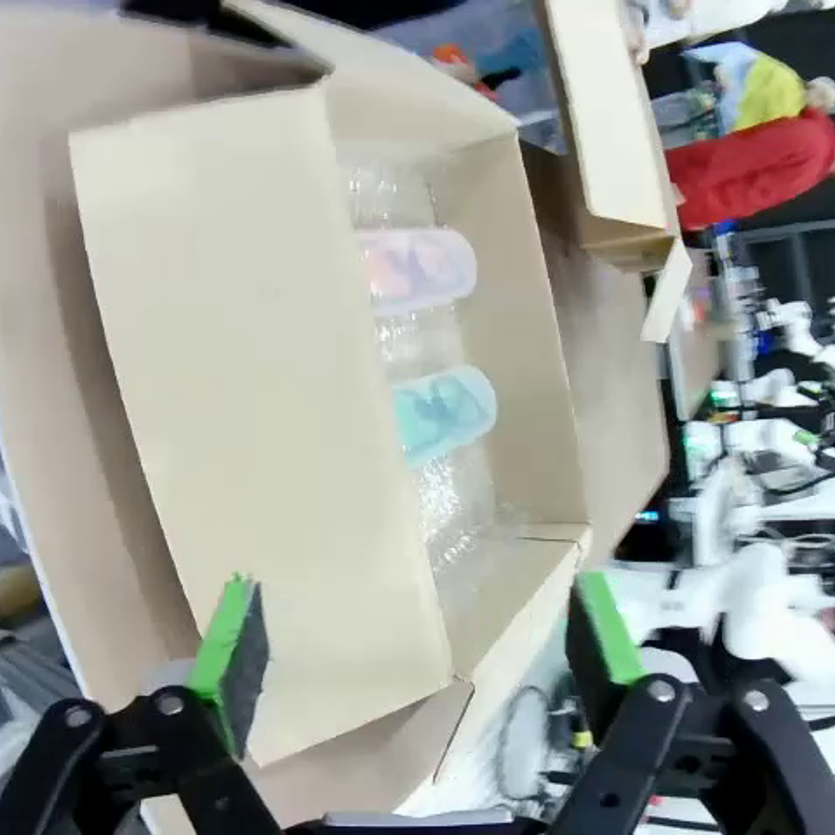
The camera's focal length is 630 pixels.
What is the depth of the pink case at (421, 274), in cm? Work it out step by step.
Physical size: about 6.2 cm
Edges: (413, 228), (428, 306)
Size in pixels = sqrt((428 - 413)^2 + (306 - 228)^2) = 79 px
Depth = focal length * physical size / size in pixels = 630 * 6.2 / 79 = 49.4 cm
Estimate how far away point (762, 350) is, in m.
4.593
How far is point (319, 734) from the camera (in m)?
0.309
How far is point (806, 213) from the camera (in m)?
4.016
